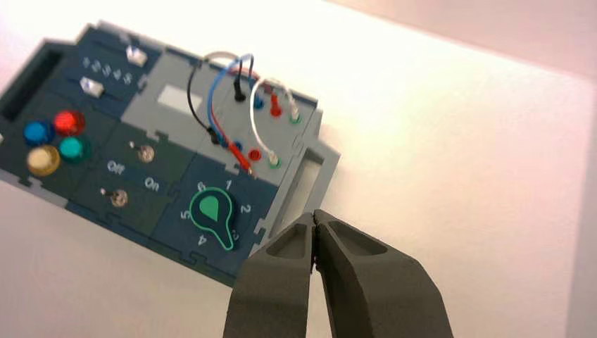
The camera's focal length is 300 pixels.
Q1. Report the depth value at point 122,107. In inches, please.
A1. 13.4 inches

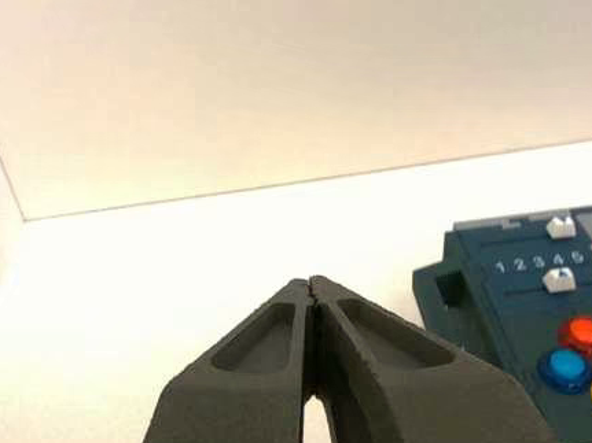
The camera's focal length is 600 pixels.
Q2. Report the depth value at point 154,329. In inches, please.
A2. 22.0 inches

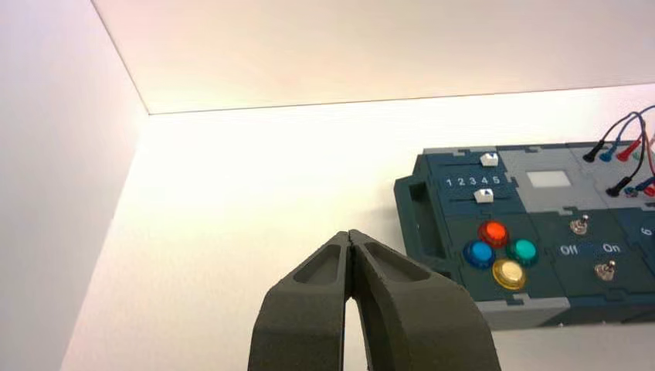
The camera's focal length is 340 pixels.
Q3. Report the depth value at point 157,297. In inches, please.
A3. 16.4 inches

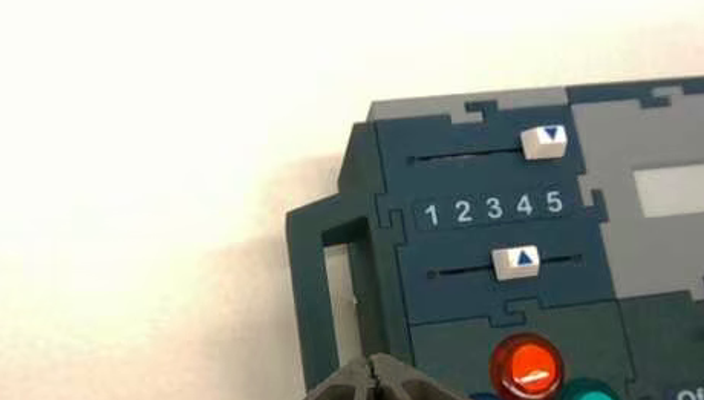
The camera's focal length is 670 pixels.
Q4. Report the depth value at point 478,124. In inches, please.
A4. 12.9 inches

